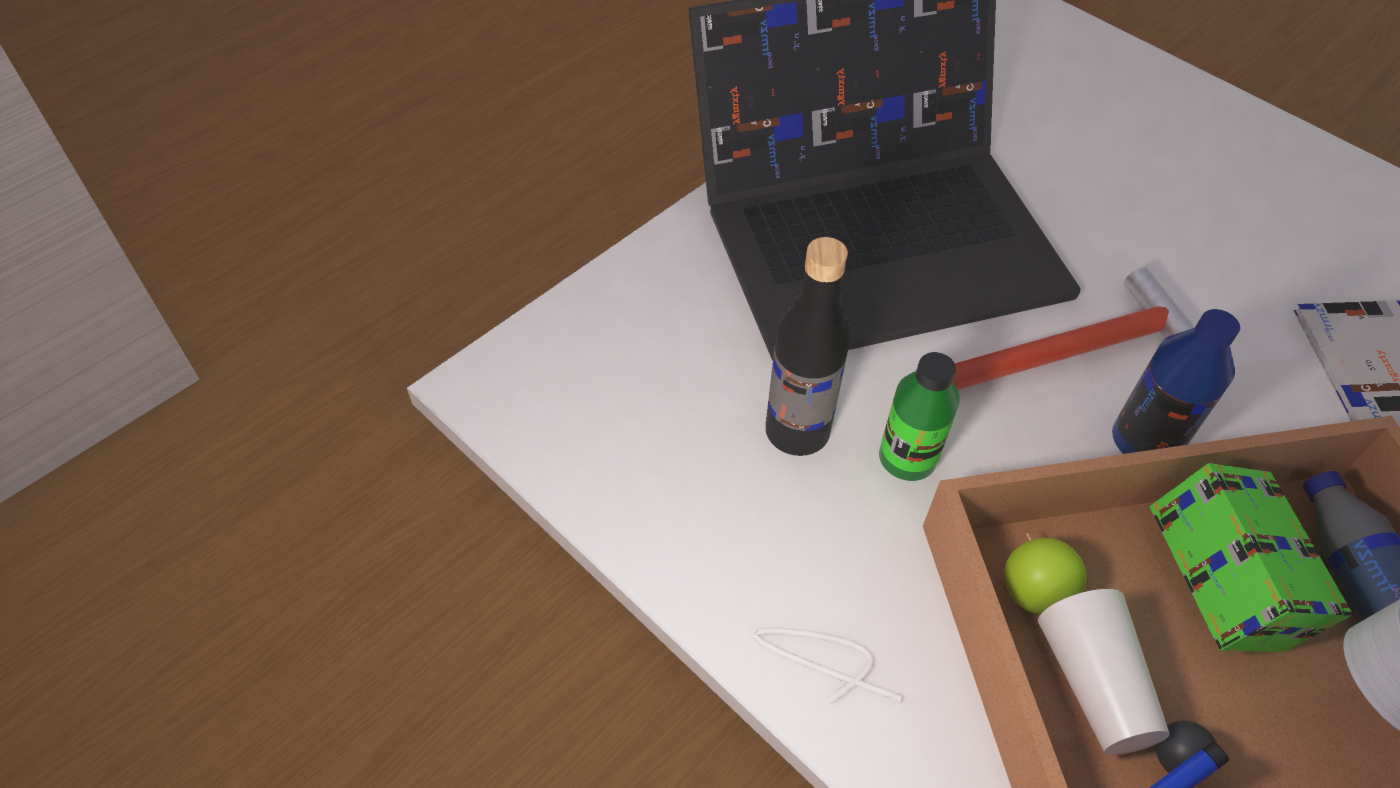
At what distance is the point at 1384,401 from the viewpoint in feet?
3.257

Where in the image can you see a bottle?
(810, 355)

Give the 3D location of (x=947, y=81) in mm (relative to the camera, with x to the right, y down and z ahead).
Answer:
(264, -333, 1133)

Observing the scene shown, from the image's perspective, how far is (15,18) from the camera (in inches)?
98.61

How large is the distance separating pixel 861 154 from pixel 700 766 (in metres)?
0.881

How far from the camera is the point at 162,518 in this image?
5.654 ft

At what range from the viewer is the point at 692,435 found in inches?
38.05

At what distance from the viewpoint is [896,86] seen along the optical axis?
1.121 metres

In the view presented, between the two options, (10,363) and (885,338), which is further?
(10,363)

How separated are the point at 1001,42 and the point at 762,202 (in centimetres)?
43.5

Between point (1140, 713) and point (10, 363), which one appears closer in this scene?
point (1140, 713)

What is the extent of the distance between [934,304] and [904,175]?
0.186 meters

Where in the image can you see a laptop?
(866, 162)

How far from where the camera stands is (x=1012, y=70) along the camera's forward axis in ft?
4.244

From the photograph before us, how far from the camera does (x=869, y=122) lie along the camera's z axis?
1.131m

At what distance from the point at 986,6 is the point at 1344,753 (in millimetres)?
763

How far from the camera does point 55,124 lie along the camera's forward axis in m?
2.286

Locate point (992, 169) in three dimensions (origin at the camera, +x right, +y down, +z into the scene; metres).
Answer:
(0.322, -0.247, 1.169)

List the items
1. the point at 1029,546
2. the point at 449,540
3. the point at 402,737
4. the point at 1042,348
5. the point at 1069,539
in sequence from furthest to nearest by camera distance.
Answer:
the point at 449,540
the point at 402,737
the point at 1042,348
the point at 1069,539
the point at 1029,546
